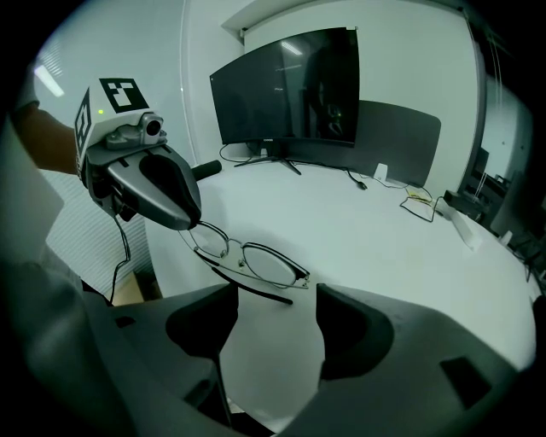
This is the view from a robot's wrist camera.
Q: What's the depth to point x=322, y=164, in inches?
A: 19.6 inches
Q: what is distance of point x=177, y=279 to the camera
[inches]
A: 5.5 inches
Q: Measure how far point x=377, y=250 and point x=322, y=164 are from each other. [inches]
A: 17.5 inches
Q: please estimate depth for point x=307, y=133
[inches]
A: 14.9 inches
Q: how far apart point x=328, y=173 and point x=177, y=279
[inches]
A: 19.4 inches
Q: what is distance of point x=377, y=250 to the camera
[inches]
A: 6.0 inches
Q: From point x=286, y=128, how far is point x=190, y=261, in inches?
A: 19.1 inches
